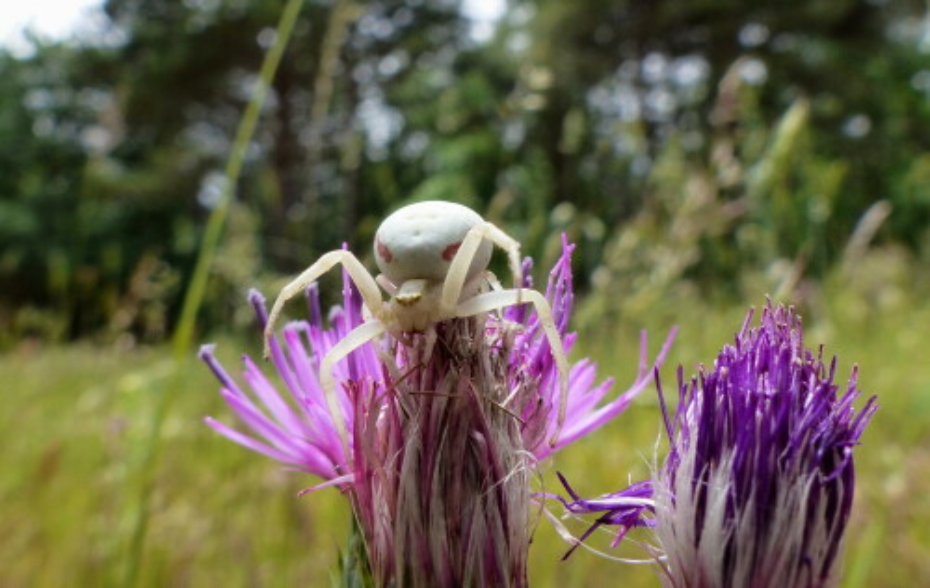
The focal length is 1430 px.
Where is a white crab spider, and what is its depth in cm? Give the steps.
Position in the image: (425, 287)
Edges: (268, 317), (518, 268)
Apparent size = √((518 − 268)² + (317 − 268)²) = 255 px
True size ≈ 1.4 cm
Distance from the camera = focal length × true size / apparent size = 1430 × 1.4 / 255 = 7.9 cm
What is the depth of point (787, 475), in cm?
8.0
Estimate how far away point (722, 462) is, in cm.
8.0
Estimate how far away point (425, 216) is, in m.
0.08
